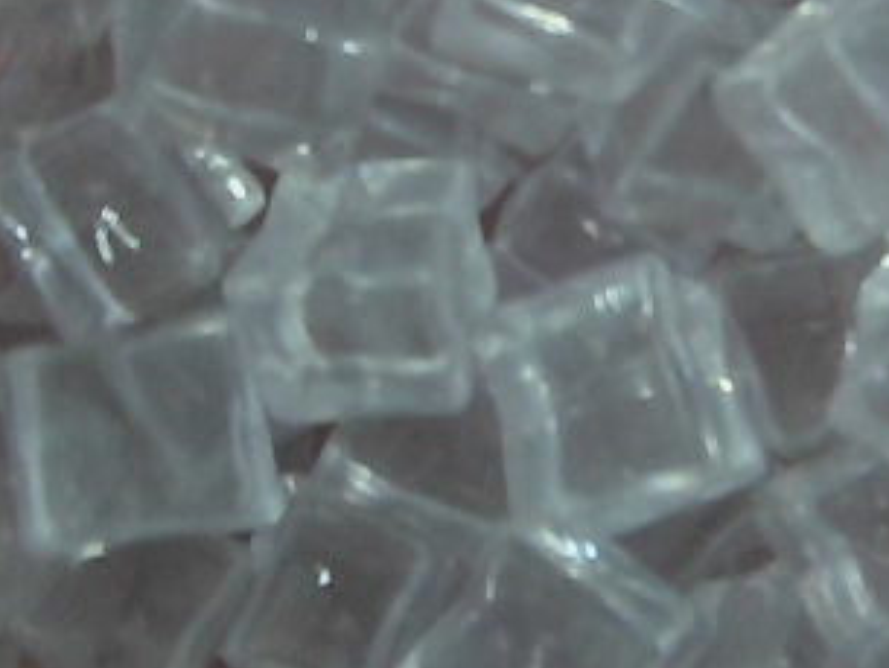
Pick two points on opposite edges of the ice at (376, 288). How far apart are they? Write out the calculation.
Physical span ≈ 2.8 cm
Edge pixels: (229, 300), (493, 280)
Apparent span = sqrt((493 - 229)^2 + (300 - 280)^2) = 265 px
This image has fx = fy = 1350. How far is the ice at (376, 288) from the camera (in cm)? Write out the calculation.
Depth = focal length * physical span / apparent span = 1350 * 2.8 / 265 = 14.3 cm
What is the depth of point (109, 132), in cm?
14.5
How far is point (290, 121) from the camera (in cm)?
14.3
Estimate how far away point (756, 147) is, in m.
0.143
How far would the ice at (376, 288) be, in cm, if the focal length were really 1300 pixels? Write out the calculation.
Depth = focal length * physical span / apparent span = 1300 * 2.8 / 265 = 13.7 cm
